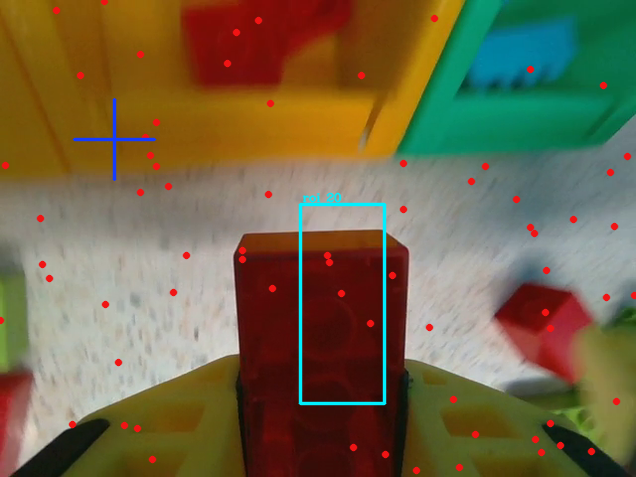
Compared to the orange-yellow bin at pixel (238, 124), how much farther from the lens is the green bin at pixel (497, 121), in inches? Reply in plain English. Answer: Around 1.1 inches deeper.
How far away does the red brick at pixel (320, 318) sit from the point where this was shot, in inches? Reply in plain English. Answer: Estimated at 2.9 inches.
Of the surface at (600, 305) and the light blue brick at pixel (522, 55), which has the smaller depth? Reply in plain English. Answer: Closer: the light blue brick at pixel (522, 55)
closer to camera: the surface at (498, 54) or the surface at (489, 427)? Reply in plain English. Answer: It looks like the surface at (489, 427) is nearer.
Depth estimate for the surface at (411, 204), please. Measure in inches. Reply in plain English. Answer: 7.9 inches, roughly.
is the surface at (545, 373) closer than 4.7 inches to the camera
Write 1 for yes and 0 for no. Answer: 0
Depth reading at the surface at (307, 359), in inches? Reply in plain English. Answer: Estimated at 2.9 inches.
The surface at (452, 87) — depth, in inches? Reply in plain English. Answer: About 5.5 inches.
